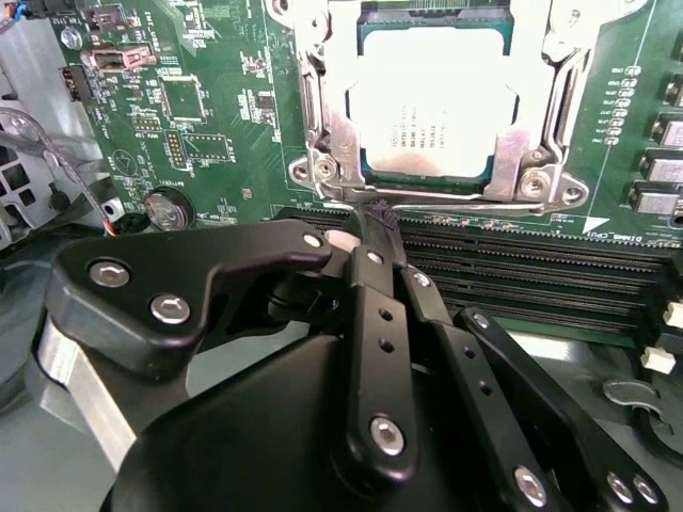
### From where this photo was taken, how far away is the point at <521, 254>? Tell me briefly.
The point at <521, 254> has a depth from the camera of 15.1 cm.

### If I'm looking through this camera, how far away is the point at <446, 288>? Tell me briefly.
The point at <446, 288> appears at a camera distance of 16.9 cm.

### Please tell me the depth of the point at <312, 344> as seen from the camera. Tell me briefly.
Measured from the camera, the point at <312, 344> is 8.6 cm away.

